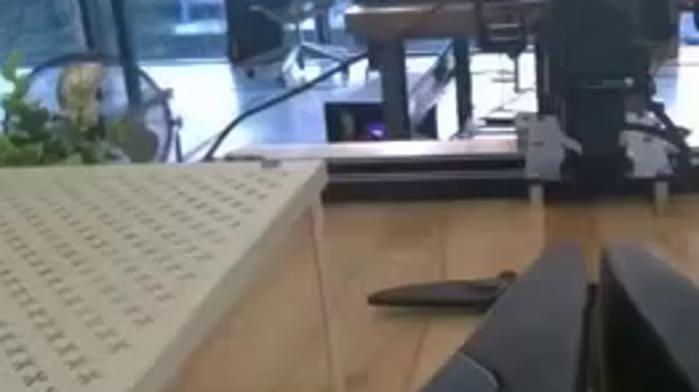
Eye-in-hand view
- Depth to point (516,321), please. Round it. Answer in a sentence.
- Point (516,321) sits 3 inches from the camera.
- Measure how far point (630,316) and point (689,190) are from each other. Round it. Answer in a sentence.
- The actual distance between point (630,316) and point (689,190) is close to 27 inches.
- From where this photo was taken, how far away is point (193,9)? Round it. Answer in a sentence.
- From the viewpoint of this photo, point (193,9) is 159 inches away.
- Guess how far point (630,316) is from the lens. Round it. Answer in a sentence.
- Relative to the camera, point (630,316) sits at a depth of 3 inches.
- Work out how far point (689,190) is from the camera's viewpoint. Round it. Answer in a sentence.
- The estimated depth of point (689,190) from the camera is 28 inches.
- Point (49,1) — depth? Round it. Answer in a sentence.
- Point (49,1) lies at roughly 169 inches from the camera.
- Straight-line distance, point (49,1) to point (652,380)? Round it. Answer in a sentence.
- A string stretched from point (49,1) to point (652,380) would measure 179 inches.
